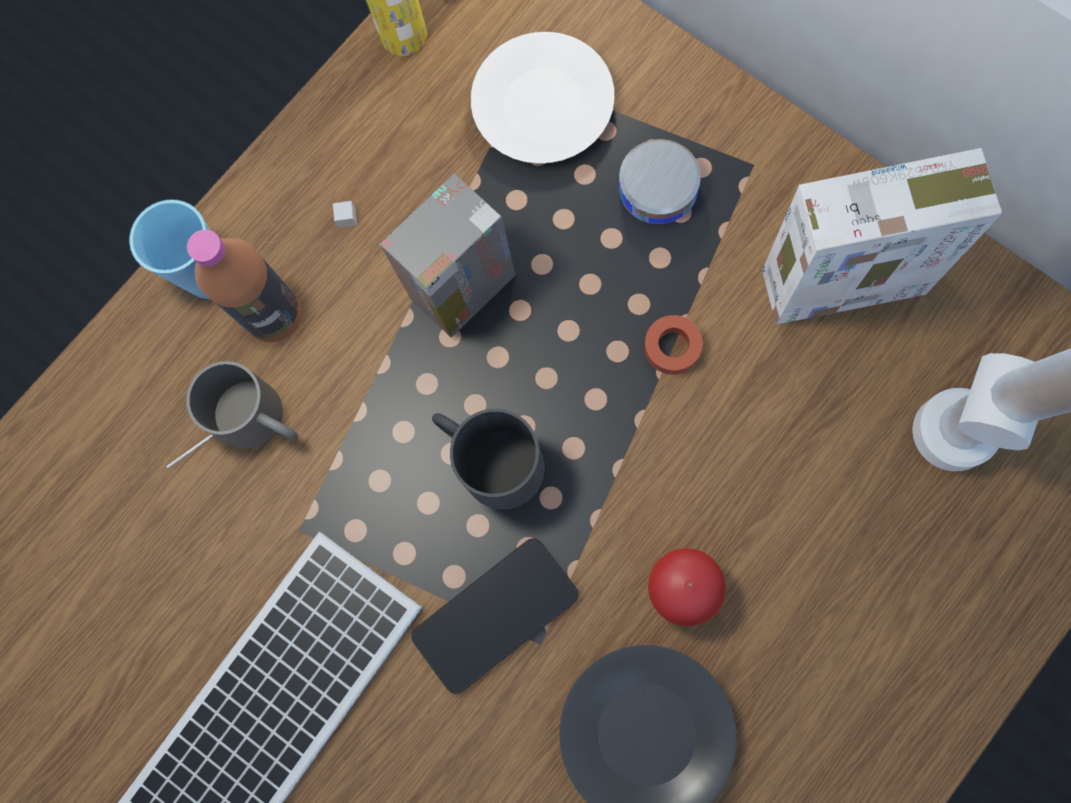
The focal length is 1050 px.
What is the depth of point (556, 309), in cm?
111.6
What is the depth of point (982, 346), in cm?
108.0
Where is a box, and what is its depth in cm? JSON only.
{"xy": [877, 235], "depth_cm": 88.7}
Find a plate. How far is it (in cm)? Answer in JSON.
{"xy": [647, 729], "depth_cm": 101.3}
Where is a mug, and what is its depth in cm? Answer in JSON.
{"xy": [494, 457], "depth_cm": 108.1}
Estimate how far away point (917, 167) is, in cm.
89.8
